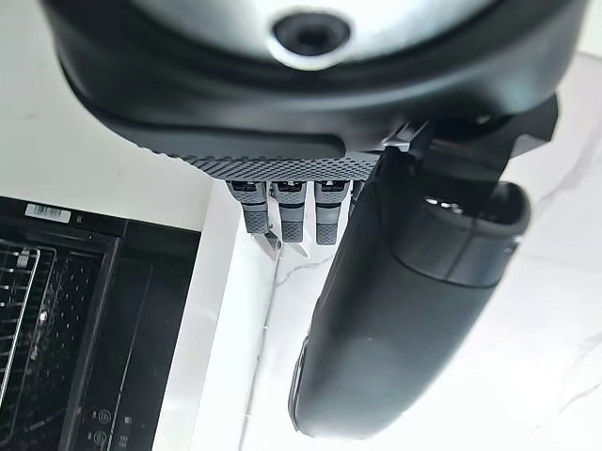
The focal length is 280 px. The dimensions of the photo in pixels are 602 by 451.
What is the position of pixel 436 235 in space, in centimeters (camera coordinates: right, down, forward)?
(2.2, 0.0, 5.2)

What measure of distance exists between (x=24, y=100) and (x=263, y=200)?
1.368 feet

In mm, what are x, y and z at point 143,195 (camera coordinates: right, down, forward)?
(-209, -51, 348)

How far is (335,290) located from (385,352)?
18 millimetres

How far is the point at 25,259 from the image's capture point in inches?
13.49

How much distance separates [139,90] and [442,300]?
0.068 metres

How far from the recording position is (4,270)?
13.32 inches

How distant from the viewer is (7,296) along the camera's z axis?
33.9 cm

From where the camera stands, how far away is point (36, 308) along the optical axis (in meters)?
0.344

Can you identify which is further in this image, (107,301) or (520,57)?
(107,301)

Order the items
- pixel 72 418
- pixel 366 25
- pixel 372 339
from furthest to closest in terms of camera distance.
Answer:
pixel 72 418 > pixel 372 339 > pixel 366 25

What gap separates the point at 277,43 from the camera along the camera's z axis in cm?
4.4

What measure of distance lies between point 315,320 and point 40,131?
461mm

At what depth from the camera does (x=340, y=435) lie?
0.093 m

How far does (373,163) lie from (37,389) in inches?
19.15

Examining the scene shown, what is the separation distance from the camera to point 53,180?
347mm

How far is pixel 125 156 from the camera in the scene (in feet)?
1.147

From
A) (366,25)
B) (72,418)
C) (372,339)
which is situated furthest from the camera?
(72,418)

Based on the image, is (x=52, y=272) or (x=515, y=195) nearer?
(x=515, y=195)

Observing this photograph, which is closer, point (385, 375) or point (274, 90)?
point (274, 90)

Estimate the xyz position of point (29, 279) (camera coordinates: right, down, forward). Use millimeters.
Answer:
(-347, 51, 344)

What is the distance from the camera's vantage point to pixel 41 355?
0.344 m
